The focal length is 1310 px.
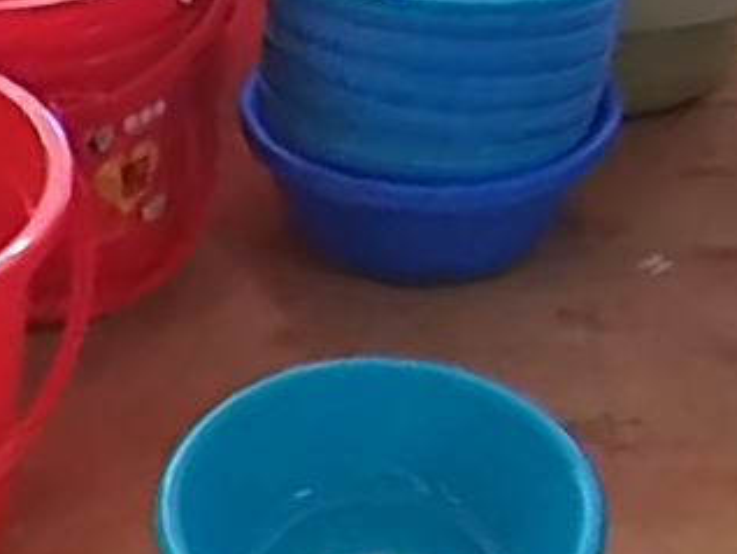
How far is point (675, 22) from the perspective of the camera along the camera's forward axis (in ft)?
3.520

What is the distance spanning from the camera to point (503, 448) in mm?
657

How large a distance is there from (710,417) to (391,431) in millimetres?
241

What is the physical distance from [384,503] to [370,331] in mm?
240

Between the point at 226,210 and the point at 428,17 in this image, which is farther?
the point at 226,210

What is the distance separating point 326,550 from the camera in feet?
2.150

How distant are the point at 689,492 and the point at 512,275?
0.732ft

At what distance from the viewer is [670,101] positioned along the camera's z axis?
114.1 cm

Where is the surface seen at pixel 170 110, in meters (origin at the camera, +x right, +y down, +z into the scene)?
(-0.123, -0.104, 0.809)

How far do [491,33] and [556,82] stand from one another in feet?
0.224

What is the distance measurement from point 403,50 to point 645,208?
0.339 m

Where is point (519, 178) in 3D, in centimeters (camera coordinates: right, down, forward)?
(10.0, -6.6, 89.9)

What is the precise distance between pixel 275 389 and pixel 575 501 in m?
0.150

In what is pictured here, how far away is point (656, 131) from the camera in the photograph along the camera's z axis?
109.2 centimetres

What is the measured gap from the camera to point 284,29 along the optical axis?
0.825m

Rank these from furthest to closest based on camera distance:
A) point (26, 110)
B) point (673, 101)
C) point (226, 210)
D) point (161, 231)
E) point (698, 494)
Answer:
point (673, 101) > point (226, 210) > point (161, 231) > point (698, 494) > point (26, 110)

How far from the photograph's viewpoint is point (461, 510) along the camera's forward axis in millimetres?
662

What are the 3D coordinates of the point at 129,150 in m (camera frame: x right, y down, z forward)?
(-0.149, -0.079, 0.802)

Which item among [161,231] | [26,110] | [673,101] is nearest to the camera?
[26,110]

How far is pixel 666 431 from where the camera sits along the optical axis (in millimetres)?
815

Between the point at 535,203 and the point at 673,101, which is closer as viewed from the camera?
the point at 535,203

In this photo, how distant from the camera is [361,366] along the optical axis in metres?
0.667

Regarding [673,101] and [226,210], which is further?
[673,101]
